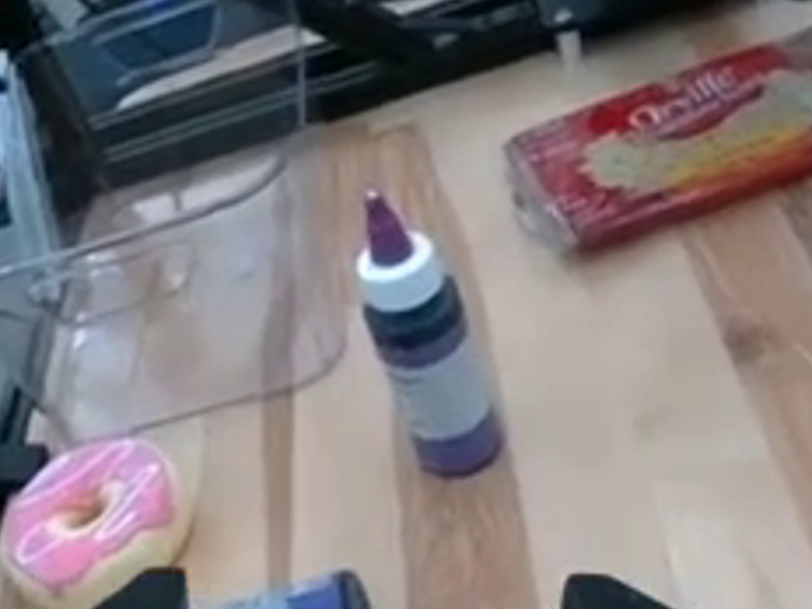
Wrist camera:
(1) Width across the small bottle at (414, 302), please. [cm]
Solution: 3.2 cm.
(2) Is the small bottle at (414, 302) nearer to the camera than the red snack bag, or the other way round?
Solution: The small bottle.
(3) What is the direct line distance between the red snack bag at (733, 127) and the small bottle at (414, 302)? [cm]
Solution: 22.8 cm.
